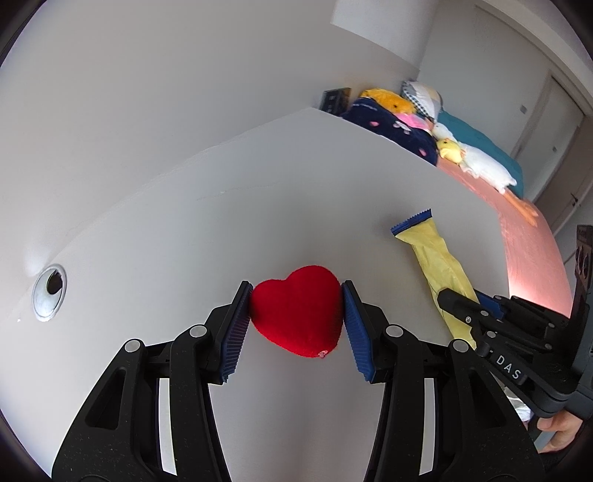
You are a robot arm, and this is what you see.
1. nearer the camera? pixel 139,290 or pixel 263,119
pixel 139,290
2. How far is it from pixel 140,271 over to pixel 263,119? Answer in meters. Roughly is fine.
0.32
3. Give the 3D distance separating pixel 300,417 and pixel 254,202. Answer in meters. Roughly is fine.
0.21
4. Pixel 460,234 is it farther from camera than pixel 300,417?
Yes.
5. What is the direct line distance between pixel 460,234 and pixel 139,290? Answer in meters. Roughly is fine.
0.40
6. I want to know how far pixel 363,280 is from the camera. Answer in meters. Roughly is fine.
0.20
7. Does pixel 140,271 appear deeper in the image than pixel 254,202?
No.
